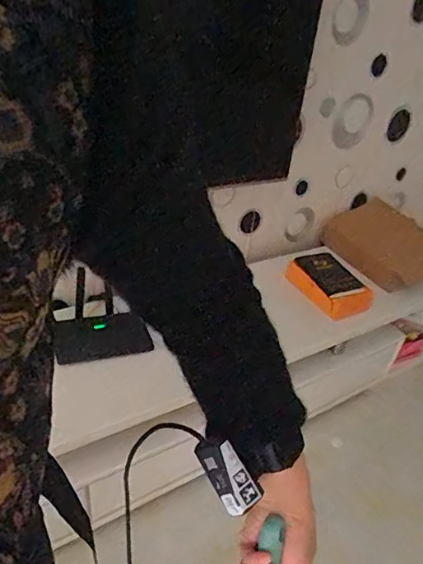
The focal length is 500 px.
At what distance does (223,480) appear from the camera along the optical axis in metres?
0.413

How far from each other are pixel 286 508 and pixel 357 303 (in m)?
1.074

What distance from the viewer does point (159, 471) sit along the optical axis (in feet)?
3.987

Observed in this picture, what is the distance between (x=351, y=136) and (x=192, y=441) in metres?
1.094

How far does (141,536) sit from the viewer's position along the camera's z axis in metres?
1.141

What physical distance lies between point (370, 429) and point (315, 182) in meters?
0.878

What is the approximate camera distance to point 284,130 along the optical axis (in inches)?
50.29

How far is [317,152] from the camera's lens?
5.536 feet

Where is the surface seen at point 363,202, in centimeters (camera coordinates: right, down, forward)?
(55.6, -28.2, 183.2)

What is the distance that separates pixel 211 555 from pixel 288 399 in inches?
33.63

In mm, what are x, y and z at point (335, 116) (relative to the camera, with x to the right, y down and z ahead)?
(409, -526, 1694)

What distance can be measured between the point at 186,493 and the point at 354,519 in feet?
1.939

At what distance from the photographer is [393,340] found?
1.621 m

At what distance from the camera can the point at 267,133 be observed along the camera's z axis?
126.2 cm

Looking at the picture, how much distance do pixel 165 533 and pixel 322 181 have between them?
46.75 inches

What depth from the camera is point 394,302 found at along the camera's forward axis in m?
1.637

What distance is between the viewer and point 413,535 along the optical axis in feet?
4.449

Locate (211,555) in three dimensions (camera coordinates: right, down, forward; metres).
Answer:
(-0.003, 0.647, 1.101)
